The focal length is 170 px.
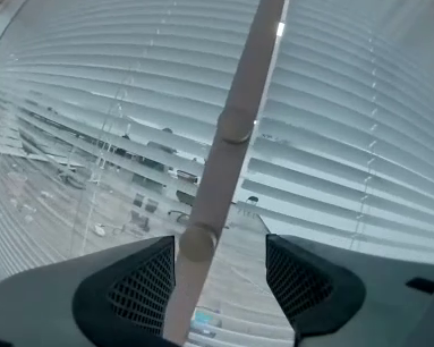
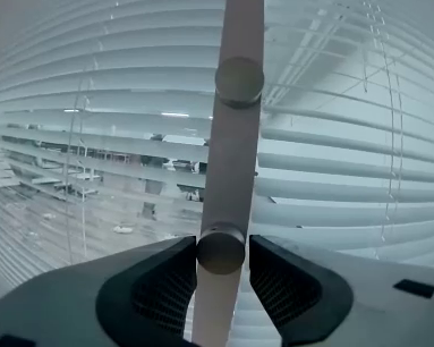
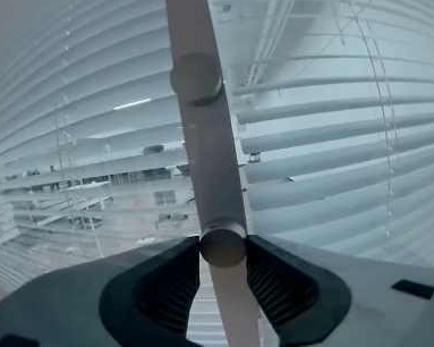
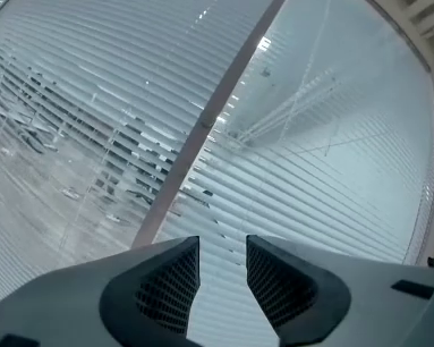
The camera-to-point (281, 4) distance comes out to 13 in.
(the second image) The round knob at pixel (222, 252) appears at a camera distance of 4 in.
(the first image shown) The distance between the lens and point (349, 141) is 7 in.
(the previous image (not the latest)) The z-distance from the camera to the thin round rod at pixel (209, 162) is 4 in.
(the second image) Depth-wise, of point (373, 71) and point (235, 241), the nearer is point (235, 241).
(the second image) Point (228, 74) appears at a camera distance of 4 in.
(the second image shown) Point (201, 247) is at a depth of 4 in.
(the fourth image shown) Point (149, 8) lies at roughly 11 in from the camera.
